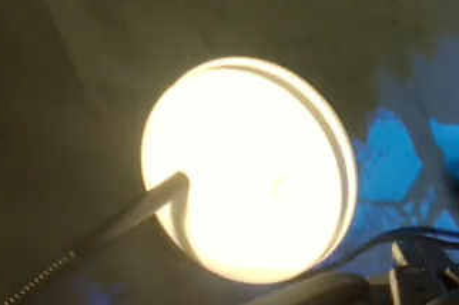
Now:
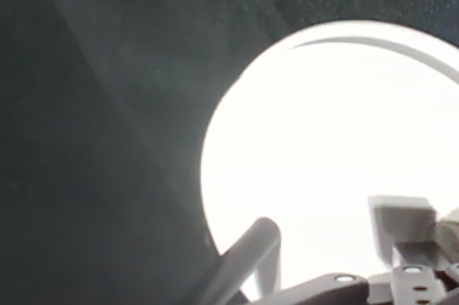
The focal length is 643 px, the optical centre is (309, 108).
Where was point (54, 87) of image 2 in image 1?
[44, 75]
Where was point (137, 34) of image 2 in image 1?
[110, 47]
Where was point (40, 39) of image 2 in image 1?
[40, 41]
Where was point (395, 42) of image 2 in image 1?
[269, 71]
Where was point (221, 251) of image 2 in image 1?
[150, 193]
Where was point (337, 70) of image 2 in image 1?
[234, 84]
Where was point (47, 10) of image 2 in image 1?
[48, 23]
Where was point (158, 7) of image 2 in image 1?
[127, 32]
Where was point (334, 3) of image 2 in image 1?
[238, 44]
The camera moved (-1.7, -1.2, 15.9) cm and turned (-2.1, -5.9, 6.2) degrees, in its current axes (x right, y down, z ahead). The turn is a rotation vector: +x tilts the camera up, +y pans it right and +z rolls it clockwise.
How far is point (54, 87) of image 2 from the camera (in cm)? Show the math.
In image 1: (44, 75)
Lens distortion: small
With the camera's turn undone = (44, 75) rotated by (2.1, 5.9, -6.2) degrees = (115, 77)
Shift in x = 115 - 54 = 61 px
Pixels from centre = 115 - 309 = -194 px
Depth = (focal length * move right - pixels from centre * move ahead) / shift = (643 * (-1.7) - (-194) * 15.9) / 61 = (-1093.1 - (-3084.6)) / 61 = 1991.5 / 61 = 32.6 cm
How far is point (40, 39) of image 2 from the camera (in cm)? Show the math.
In image 1: (40, 41)
Lens distortion: small
With the camera's turn undone = (40, 41) rotated by (2.1, 5.9, -6.2) degrees = (107, 45)
Shift in x = 107 - 40 = 67 px
Pixels from centre = 107 - 309 = -202 px
Depth = (focal length * move right - pixels from centre * move ahead) / shift = (643 * (-1.7) - (-202) * 15.9) / 67 = (-1093.1 - (-3211.8)) / 67 = 2118.7 / 67 = 31.6 cm
